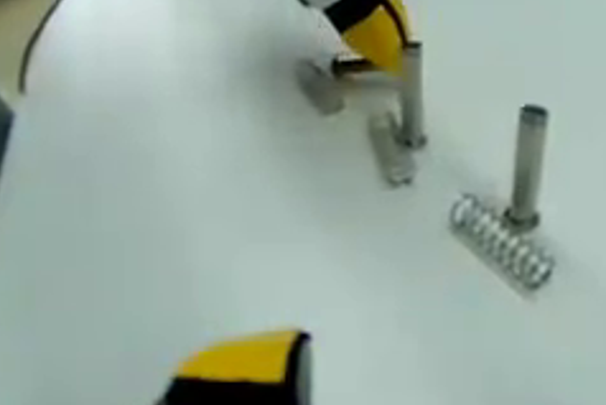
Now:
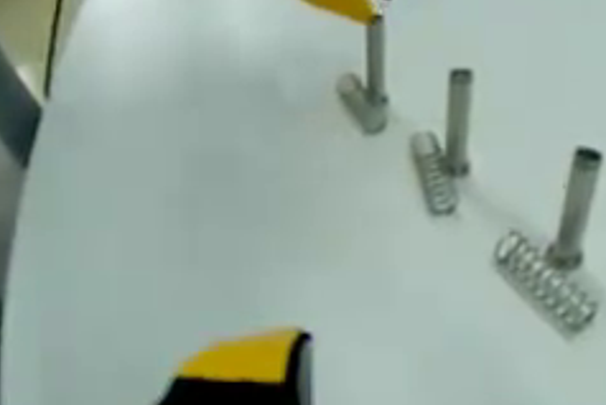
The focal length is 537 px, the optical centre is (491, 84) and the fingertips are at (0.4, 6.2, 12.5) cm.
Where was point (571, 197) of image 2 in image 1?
[522, 155]
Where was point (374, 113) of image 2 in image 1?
[332, 95]
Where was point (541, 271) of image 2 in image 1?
[497, 232]
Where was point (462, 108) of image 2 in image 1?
[414, 80]
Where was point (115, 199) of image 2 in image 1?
[90, 194]
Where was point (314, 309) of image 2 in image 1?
[301, 300]
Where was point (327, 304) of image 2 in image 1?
[311, 292]
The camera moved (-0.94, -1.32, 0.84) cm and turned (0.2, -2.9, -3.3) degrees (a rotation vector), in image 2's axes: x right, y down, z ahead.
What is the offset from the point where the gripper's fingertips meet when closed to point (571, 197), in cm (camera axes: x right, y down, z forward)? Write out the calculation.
Match in image 1: (522, 155)
Lens distortion: small
Corrected for the turn = (522, 155) rotated by (-0.2, 2.9, 3.3) degrees = (545, 160)
Shift in y = 160 - 197 = -37 px
Pixels from centre = 160 - 84 = 76 px
Depth = (focal length · move down - pixels from centre · move ahead) / shift = (537 · (-1.32) - 76 · 0.84) / (-37) = (-708.84 - 63.84) / (-37) = -772.68 / (-37) = 20.9 cm
Right of the camera = (x - centre x) · depth / focal length = (571 - 491) · 20.9 / 537 = 3.1 cm
Down from the camera = (y - centre y) · depth / focal length = (197 - 84) · 20.9 / 537 = 4.4 cm
Offset = (right, down, depth) - fingertips = (3.1, 4.4, 20.9) - (0.4, 6.2, 12.5) = (2.7, -1.8, 8.4) cm
Is that point where the fingertips would close? no
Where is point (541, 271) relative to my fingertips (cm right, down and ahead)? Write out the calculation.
Match in image 1: (497, 232)
Lens distortion: too large to triangulate
Depth by eye ≈ 21.1 cm
Right of the camera ≈ 2.0 cm
Down from the camera ≈ 7.7 cm
Offset = (right, down, depth) - fingertips = (2.0, 7.7, 21.1) - (0.4, 6.2, 12.5) = (1.6, 1.5, 8.6) cm
Is that point where the fingertips would close? no
